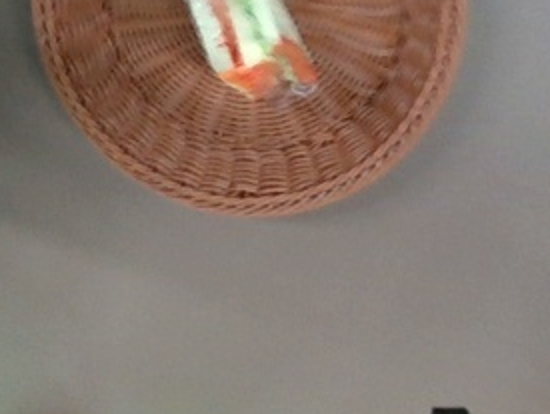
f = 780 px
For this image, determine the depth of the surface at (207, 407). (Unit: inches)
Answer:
~27.4 in
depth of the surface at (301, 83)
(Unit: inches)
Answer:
~20.8 in
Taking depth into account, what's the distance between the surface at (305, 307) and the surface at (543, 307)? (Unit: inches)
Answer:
~7.6 in
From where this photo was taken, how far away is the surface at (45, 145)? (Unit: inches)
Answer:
~24.4 in
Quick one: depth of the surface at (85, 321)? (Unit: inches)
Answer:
~26.6 in
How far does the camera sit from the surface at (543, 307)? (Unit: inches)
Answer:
~24.6 in
